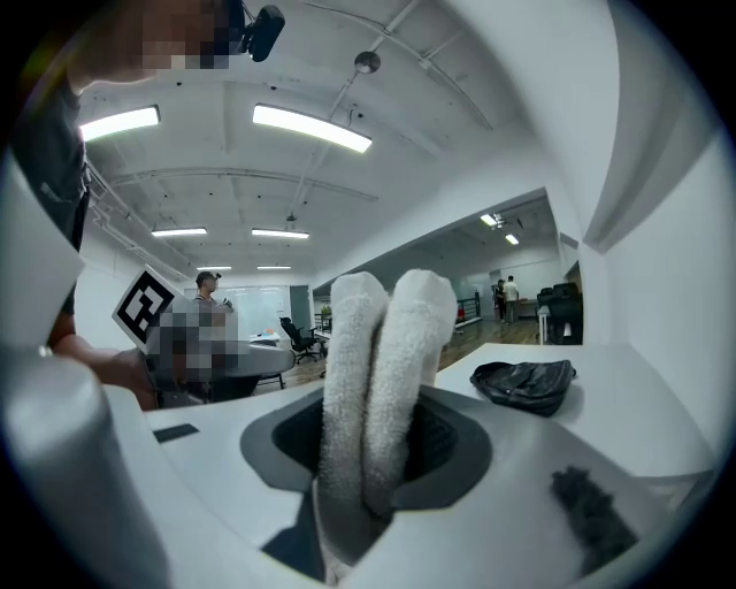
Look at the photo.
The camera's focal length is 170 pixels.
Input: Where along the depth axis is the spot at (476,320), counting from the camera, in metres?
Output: 5.671 m
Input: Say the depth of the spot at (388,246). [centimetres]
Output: 326.2 cm
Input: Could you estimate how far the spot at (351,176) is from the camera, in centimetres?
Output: 273.7 cm
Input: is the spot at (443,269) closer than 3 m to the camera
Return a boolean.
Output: False
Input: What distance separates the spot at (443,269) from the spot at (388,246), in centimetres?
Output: 339.4 cm
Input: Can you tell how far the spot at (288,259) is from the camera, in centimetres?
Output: 601.0 cm
